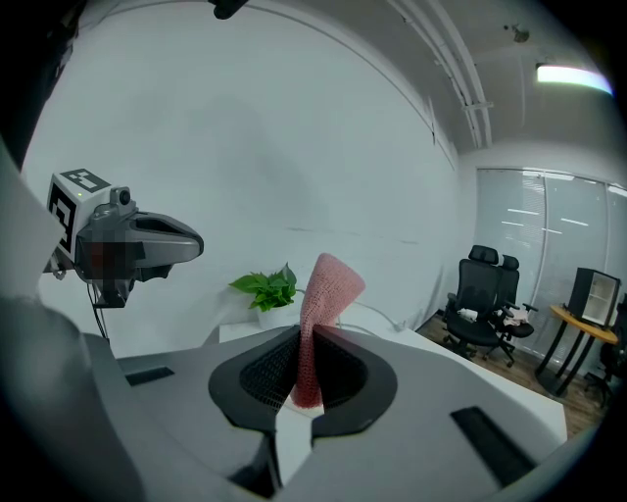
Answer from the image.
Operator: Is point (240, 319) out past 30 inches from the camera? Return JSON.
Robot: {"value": false}
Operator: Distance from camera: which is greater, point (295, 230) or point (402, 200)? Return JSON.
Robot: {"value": "point (402, 200)"}
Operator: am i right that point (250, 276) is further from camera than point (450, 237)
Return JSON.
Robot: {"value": false}
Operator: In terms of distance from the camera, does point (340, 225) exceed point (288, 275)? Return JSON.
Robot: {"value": true}
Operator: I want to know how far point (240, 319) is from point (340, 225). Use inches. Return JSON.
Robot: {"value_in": 19.7}
